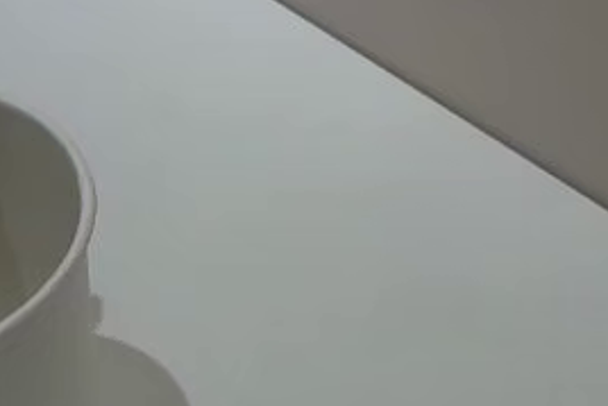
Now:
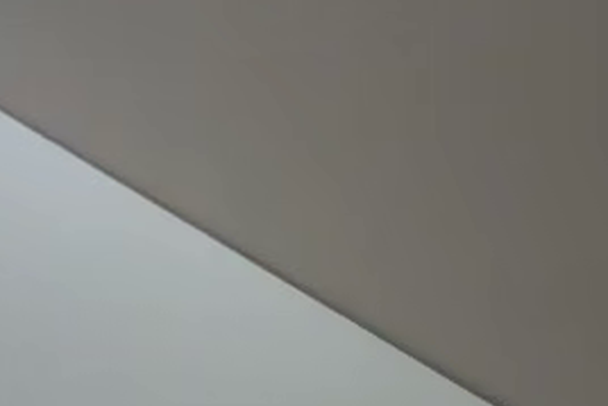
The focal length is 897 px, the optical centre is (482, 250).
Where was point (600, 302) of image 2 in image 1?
out of view
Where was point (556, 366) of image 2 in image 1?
out of view
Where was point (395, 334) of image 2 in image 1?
[572, 159]
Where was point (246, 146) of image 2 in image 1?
out of view
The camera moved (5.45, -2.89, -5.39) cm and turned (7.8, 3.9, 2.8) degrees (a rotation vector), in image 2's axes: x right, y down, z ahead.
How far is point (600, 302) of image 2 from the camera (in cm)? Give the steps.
Same point in image 1: out of view, so can't triangulate
Estimated depth ≈ 35.8 cm
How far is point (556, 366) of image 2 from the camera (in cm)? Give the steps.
Same point in image 1: out of view, so can't triangulate
Estimated depth ≈ 39.1 cm
